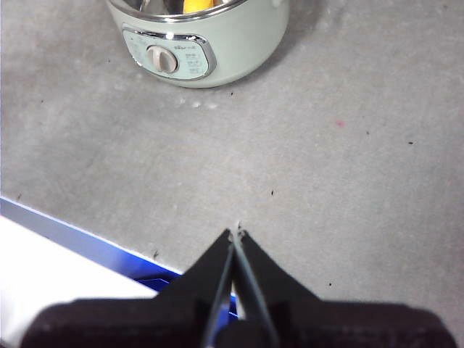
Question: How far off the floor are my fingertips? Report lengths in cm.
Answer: The tips are 26.7 centimeters up.

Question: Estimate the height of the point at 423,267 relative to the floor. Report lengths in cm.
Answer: Its height is 0.0 centimeters.

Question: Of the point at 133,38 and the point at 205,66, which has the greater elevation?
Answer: The point at 133,38 is higher.

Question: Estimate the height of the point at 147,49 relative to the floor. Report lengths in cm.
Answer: Its height is 9.5 centimeters.

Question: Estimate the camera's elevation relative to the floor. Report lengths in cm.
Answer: The camera is at 39.1 centimeters.

